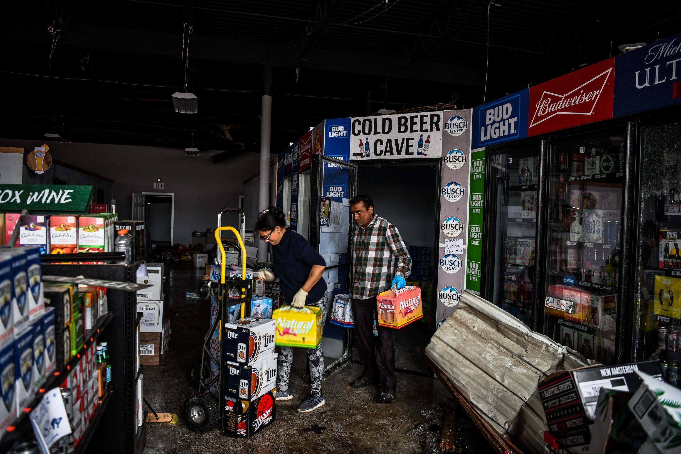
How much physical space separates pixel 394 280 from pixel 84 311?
2526 mm

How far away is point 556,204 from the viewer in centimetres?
376

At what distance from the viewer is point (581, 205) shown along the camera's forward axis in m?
3.65

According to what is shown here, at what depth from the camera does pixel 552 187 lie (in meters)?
3.74

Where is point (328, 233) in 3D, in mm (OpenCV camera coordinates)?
(-135, 72, 4758)

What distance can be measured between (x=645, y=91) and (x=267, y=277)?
3.19m

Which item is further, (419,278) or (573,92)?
(419,278)

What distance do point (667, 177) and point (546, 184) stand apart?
89 centimetres

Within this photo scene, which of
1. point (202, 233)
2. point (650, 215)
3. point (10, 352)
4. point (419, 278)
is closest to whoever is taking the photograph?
point (10, 352)

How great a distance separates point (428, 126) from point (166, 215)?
49.5 feet

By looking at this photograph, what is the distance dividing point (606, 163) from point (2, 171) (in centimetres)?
985

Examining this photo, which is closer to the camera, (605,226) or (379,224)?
(605,226)

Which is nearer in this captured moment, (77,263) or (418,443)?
(77,263)

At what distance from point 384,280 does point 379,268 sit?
0.42 feet

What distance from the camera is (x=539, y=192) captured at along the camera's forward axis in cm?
376

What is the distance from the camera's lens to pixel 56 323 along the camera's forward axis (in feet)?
5.35

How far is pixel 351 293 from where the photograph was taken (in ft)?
13.8

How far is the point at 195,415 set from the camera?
10.6ft

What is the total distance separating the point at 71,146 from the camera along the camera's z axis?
14.9 meters

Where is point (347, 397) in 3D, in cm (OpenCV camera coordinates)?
(7, 159, 398)

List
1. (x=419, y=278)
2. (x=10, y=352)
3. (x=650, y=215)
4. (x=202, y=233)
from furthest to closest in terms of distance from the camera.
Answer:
(x=202, y=233)
(x=419, y=278)
(x=650, y=215)
(x=10, y=352)

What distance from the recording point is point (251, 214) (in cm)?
1316

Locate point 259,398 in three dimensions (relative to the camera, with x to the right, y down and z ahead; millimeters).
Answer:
(-600, 1274, 3172)
